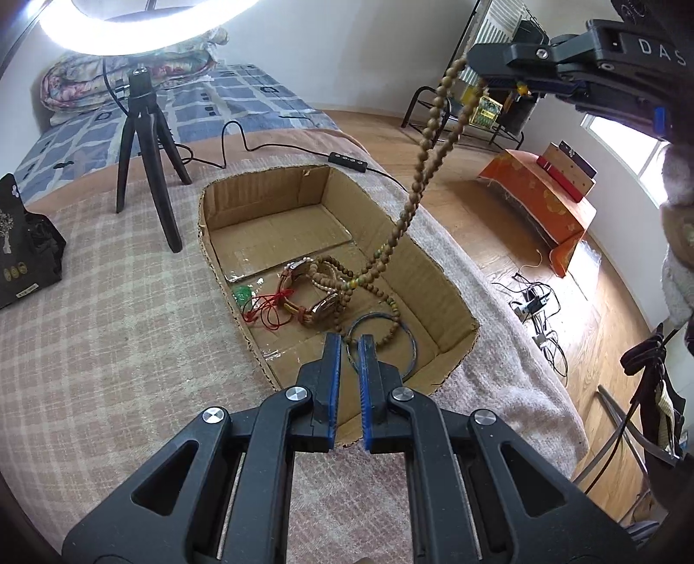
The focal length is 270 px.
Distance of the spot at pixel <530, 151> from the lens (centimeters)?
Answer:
215.3
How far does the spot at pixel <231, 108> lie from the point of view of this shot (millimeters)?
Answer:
563
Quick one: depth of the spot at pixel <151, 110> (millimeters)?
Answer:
176
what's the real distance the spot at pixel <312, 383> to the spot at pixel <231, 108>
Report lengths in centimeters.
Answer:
73.6
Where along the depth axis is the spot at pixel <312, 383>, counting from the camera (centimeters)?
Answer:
8.6
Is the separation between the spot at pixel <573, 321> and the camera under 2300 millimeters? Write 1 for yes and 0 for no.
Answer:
1
